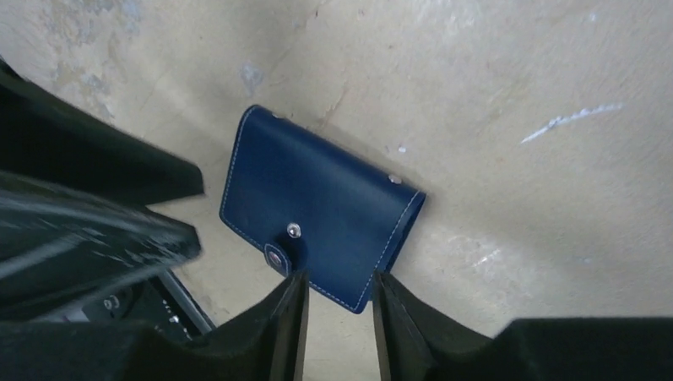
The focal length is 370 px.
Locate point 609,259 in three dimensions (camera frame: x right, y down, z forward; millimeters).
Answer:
(112, 28, 145)

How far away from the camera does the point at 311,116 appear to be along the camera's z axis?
198 mm

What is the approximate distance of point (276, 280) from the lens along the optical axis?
0.805 feet

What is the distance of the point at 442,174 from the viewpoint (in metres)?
0.171

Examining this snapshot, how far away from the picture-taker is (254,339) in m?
0.075

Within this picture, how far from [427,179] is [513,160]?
1.54 inches

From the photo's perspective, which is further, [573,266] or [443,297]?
[443,297]

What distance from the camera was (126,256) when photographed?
0.416 feet

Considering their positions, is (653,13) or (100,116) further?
(100,116)

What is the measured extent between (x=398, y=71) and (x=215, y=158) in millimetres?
136

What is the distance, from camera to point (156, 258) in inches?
5.12

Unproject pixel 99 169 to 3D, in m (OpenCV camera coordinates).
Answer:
(-0.100, -0.009, 0.156)

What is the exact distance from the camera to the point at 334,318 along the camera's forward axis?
0.228 metres

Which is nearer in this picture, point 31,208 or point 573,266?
point 31,208

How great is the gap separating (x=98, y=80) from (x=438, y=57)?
0.859ft

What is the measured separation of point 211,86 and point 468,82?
15.3 centimetres

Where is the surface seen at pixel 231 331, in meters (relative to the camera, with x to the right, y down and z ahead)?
(-0.023, 0.031, 0.080)

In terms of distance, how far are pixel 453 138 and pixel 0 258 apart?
17.1 centimetres

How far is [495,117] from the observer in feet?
0.503

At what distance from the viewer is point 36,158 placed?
0.481 ft

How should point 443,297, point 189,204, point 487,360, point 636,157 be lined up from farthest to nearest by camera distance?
point 189,204 → point 443,297 → point 636,157 → point 487,360

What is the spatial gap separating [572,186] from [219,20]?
0.661ft

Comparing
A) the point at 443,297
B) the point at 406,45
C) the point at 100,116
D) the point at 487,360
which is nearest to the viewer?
the point at 487,360
